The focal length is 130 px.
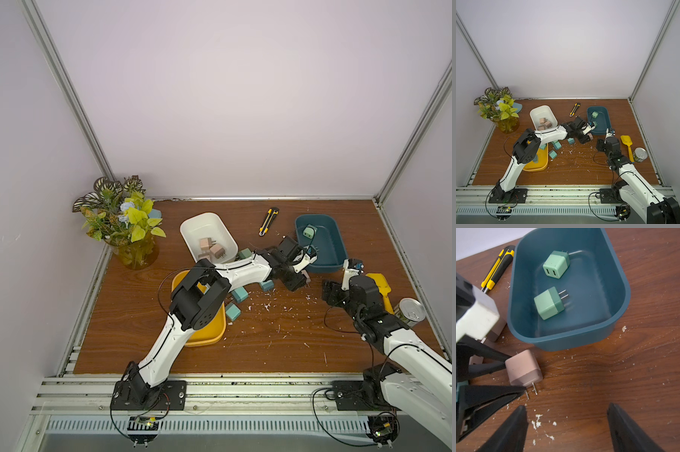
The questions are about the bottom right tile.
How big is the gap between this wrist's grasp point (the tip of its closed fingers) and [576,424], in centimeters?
9.2

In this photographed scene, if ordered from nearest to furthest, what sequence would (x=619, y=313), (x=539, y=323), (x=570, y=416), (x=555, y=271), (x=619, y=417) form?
(x=619, y=417), (x=619, y=313), (x=570, y=416), (x=539, y=323), (x=555, y=271)

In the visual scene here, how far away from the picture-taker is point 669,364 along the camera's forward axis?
0.585 ft

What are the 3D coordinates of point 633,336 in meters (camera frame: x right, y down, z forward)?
(0.104, -0.006, 0.205)

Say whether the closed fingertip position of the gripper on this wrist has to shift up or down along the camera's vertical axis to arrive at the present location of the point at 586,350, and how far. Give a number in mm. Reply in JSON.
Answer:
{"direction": "up", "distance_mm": 35}

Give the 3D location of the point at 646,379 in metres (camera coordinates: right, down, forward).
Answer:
(0.107, 0.050, 0.175)

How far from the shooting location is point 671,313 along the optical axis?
0.210m

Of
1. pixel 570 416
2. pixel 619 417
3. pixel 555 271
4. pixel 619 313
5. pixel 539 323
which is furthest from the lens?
pixel 555 271

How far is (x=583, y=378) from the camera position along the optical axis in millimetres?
192

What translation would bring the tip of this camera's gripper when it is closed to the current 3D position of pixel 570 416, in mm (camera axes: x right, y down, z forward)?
(6, 48, 78)

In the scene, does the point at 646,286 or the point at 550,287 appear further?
the point at 550,287

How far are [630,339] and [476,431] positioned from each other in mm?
276

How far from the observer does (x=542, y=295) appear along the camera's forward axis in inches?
9.19

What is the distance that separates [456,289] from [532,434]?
180mm

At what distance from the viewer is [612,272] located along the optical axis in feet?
0.650

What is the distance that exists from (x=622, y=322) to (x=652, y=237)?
23.6 cm

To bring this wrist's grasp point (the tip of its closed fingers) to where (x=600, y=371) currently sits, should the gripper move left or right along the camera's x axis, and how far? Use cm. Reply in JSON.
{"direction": "right", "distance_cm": 5.1}

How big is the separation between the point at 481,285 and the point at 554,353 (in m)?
0.314

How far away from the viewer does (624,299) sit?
15.4 centimetres

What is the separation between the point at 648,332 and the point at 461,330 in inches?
9.28

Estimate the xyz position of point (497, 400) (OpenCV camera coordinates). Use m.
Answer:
(-0.093, 0.074, 0.161)

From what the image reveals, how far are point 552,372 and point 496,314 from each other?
127 mm

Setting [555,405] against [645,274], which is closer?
[555,405]

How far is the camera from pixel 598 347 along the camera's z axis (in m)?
0.208

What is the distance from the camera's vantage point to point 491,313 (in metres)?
0.101

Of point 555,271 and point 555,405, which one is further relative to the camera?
point 555,271

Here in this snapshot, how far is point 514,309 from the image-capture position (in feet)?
0.618
